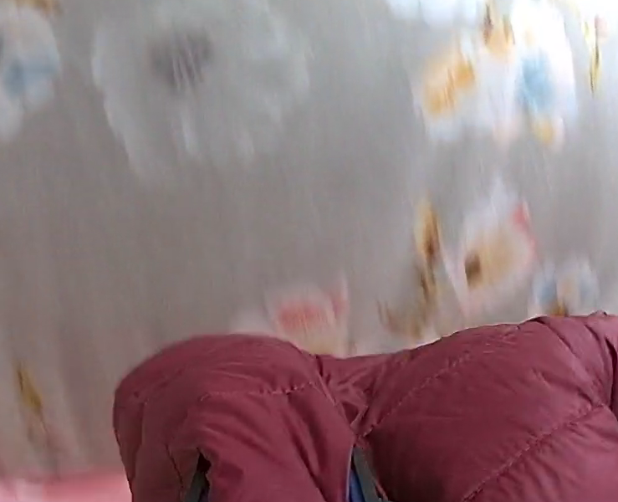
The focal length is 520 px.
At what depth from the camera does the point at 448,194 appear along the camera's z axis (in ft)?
2.106

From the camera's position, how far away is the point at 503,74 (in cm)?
63.5

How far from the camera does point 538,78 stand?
0.656m

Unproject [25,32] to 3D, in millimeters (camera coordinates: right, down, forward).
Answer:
(-280, -237, 440)

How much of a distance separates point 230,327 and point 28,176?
28.0 centimetres

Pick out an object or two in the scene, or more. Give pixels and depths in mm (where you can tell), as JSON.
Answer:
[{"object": "grey floral curtain", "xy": [242, 72], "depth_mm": 515}, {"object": "folded maroon puffer jacket", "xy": [492, 465]}]

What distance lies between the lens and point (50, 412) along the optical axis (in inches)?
21.88

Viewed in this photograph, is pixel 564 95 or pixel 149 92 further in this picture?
pixel 564 95

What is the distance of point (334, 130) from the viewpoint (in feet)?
1.845

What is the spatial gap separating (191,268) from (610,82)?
27.14 inches

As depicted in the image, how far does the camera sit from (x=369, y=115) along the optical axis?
574mm

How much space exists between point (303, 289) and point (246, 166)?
0.158m

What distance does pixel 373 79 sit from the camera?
1.855 ft

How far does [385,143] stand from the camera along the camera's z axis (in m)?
0.589

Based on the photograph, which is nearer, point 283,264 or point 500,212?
point 283,264

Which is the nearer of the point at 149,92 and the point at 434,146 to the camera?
the point at 149,92

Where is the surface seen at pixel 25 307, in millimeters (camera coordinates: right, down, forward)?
(-311, 52, 508)

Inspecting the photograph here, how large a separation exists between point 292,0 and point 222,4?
0.242 feet
